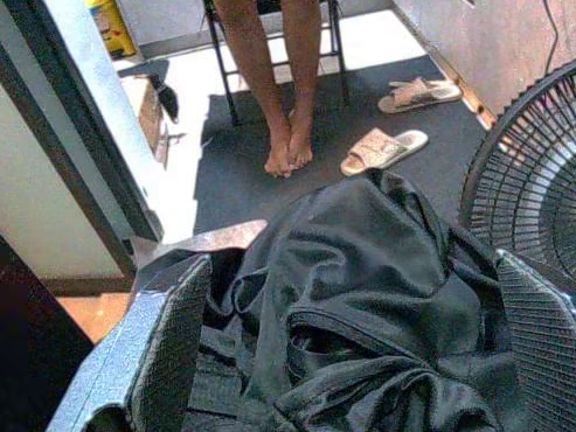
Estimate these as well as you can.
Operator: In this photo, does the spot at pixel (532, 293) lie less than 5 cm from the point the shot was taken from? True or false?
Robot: False
